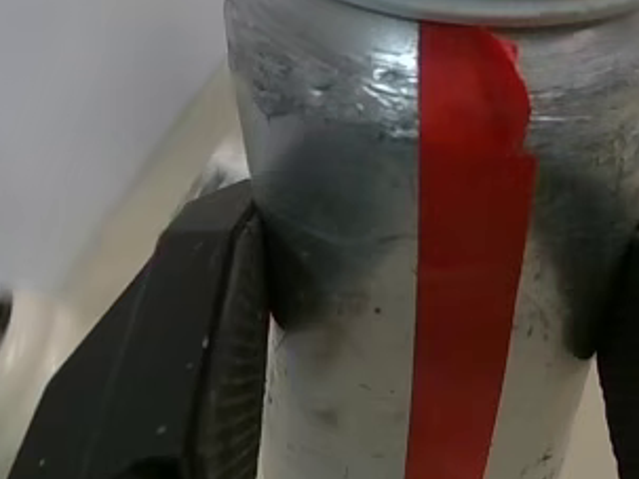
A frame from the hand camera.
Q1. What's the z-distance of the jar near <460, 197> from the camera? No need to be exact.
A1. 7 centimeters

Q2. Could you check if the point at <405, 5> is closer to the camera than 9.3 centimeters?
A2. yes

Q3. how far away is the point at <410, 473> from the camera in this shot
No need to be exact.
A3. 9 centimeters

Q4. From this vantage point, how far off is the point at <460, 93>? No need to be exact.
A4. 6 centimeters

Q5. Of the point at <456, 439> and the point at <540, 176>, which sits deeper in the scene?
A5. the point at <456, 439>

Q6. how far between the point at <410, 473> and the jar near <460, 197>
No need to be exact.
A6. 4 centimeters

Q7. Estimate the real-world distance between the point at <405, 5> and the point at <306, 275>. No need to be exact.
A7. 3 centimeters

